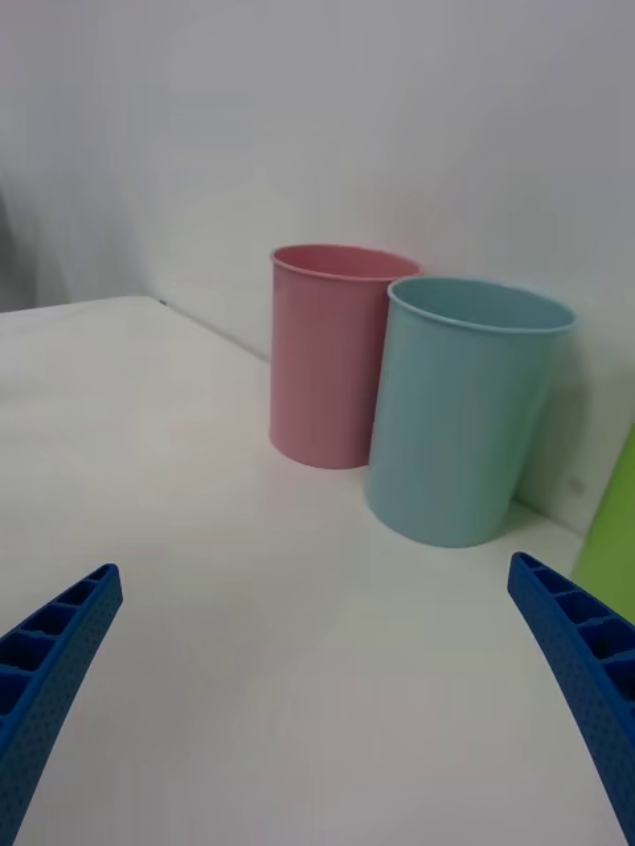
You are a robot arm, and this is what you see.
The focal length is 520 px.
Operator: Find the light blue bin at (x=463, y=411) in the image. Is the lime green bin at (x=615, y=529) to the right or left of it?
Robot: right
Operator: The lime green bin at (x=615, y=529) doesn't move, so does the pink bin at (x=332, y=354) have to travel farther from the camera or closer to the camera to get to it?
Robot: closer
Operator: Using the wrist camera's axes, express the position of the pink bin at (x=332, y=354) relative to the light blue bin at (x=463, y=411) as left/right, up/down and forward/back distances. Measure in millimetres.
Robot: left: 104, up: 61 and forward: 101
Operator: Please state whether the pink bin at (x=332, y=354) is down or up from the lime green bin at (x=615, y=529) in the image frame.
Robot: up
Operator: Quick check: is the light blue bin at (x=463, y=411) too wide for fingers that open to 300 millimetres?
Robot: No.
